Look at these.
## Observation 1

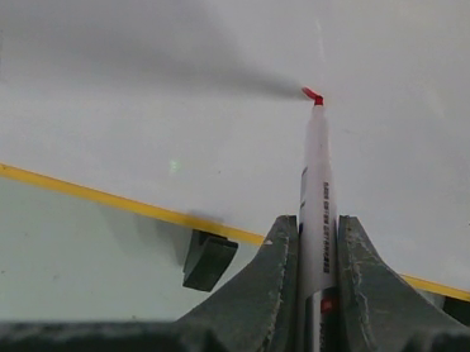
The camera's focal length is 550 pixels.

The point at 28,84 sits 7.4 inches from the camera.
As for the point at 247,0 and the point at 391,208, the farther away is the point at 391,208.
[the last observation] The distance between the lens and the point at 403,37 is 6.5 inches.
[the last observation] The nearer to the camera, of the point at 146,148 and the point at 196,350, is the point at 196,350.
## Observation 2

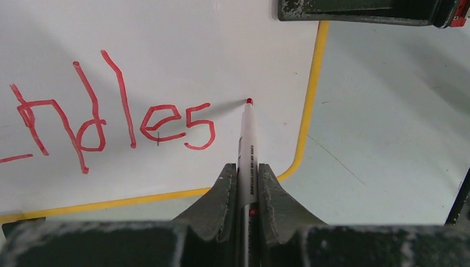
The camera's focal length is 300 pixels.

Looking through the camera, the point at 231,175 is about 4.8 inches away.
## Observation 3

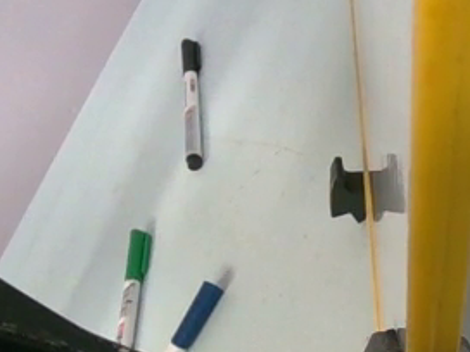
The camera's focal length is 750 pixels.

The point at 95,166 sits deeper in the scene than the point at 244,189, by 8.4 inches.
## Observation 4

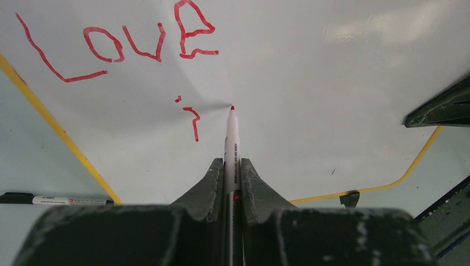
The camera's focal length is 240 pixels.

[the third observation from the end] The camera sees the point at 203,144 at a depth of 7.9 inches.
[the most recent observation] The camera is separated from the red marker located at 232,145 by 5.7 inches.
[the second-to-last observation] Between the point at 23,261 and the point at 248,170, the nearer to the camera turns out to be the point at 248,170.
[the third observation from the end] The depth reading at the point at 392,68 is 12.5 inches.
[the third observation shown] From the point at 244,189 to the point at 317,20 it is 4.8 inches.
